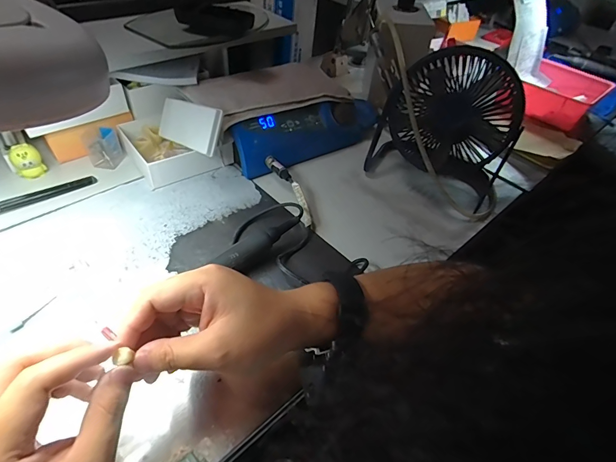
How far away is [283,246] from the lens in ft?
1.466

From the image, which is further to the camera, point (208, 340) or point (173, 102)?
point (173, 102)

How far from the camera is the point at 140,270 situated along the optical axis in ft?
1.330

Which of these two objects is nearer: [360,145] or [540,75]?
[360,145]

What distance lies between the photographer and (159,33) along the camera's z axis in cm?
54.5

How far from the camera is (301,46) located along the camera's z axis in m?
0.727

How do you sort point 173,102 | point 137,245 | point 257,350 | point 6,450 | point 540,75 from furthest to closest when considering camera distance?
point 540,75 > point 173,102 > point 137,245 > point 257,350 > point 6,450

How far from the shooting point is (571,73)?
0.851 meters

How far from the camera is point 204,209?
0.482 meters

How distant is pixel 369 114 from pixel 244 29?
0.801ft

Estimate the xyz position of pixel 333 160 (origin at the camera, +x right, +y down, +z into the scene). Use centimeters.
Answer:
(4.2, -11.6, 60.6)

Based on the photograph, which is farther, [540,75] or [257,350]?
[540,75]

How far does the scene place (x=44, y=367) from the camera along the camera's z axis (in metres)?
0.204

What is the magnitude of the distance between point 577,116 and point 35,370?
0.916 meters

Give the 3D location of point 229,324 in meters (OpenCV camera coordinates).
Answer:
(-0.054, 0.064, 0.247)

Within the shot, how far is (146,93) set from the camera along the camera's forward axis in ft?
1.795

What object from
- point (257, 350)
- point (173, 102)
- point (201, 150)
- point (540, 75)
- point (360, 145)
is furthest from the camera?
point (540, 75)

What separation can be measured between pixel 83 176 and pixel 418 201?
18.89 inches

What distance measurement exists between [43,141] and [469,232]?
2.003ft

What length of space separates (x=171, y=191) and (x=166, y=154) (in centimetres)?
7.5

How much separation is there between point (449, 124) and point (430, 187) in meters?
0.095

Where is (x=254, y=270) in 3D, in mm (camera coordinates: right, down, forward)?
(-61, 46, 417)

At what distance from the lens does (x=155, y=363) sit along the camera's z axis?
241mm
